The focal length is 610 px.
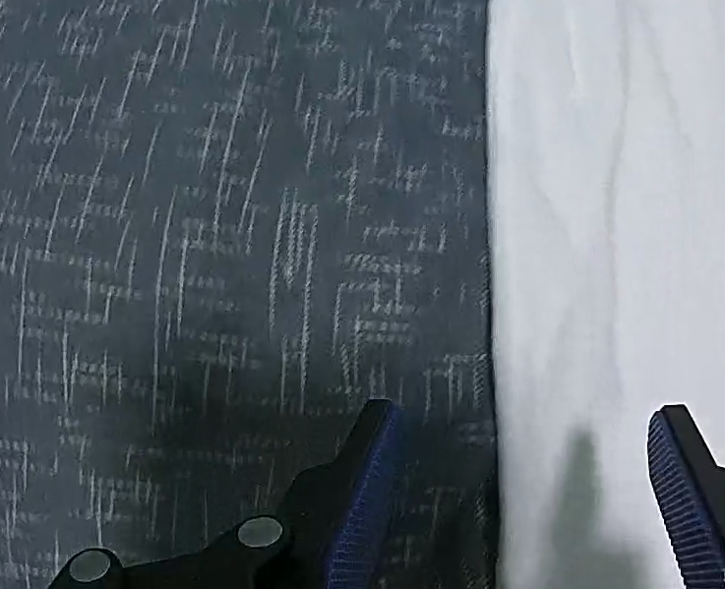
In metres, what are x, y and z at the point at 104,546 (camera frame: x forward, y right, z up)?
(0.130, -0.066, -0.060)

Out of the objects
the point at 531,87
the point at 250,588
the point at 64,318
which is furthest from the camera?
the point at 531,87

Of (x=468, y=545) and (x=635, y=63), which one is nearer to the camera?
(x=468, y=545)

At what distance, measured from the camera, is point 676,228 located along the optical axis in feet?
0.608

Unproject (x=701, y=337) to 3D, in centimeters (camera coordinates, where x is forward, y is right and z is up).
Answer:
(17.9, 11.2, -1.6)

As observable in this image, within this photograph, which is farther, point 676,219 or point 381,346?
point 676,219

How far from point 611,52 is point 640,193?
5.5cm

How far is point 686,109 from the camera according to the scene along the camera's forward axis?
0.197m

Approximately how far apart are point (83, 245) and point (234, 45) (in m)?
0.070

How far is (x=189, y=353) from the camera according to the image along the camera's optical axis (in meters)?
0.142

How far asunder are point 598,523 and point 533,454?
0.100 ft

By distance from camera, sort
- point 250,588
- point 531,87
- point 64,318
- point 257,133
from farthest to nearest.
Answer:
point 531,87, point 257,133, point 64,318, point 250,588

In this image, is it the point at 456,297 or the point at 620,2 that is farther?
the point at 620,2

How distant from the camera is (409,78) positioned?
0.562ft

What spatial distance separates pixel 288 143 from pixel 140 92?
0.045 metres

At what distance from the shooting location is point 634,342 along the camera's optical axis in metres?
0.173

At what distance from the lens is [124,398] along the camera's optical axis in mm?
137

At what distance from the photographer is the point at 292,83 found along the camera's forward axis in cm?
16.4

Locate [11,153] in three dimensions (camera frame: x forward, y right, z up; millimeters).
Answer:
(140, -97, 34)

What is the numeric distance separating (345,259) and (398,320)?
21mm

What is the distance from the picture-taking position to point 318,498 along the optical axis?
8.9 centimetres

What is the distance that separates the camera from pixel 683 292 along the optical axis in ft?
0.594

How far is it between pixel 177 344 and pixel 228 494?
0.037 m
